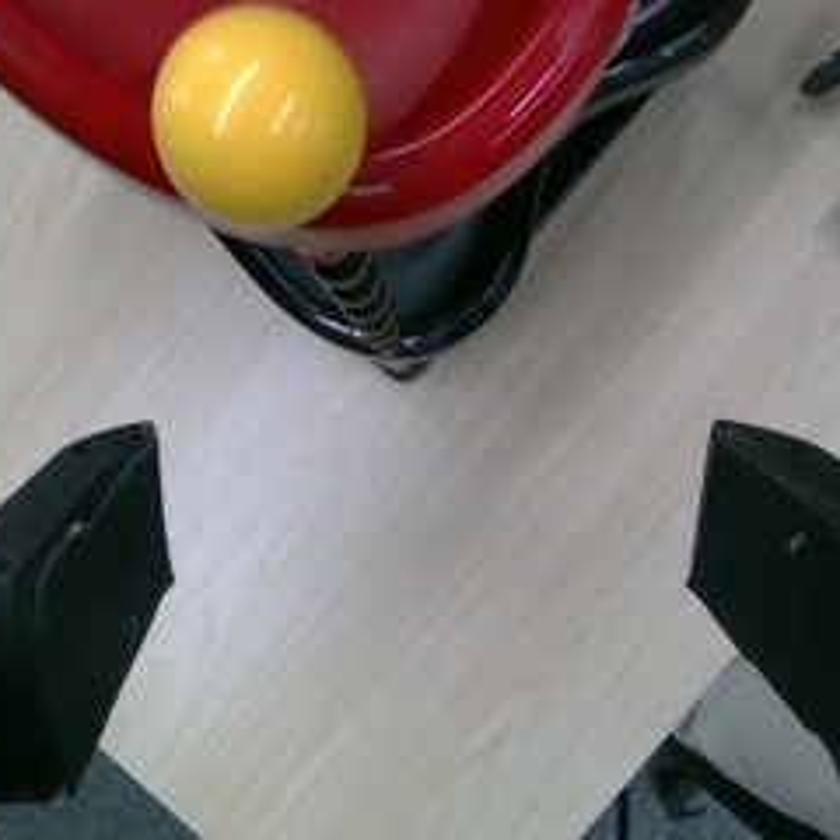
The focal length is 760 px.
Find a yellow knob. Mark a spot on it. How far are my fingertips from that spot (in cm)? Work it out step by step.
Where the fingertips would meet: pixel (422, 470), depth ≈ 11.4 cm
Yellow knob: pixel (257, 99), depth ≈ 10.0 cm
Forward = object depth - fingertip depth = 10.0 - 11.4 = -1.4 cm
Right of the fingertips ≈ -2.3 cm
Down from the fingertips ≈ -5.0 cm
Straight-line distance = sqrt(forward^2 + right^2 + down^2) = sqrt((-1.4)^2 + (-2.3)^2 + (-5.0)^2) = 5.7 cm
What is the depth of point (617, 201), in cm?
43.8
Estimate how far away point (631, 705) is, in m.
0.43
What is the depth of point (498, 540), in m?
0.44
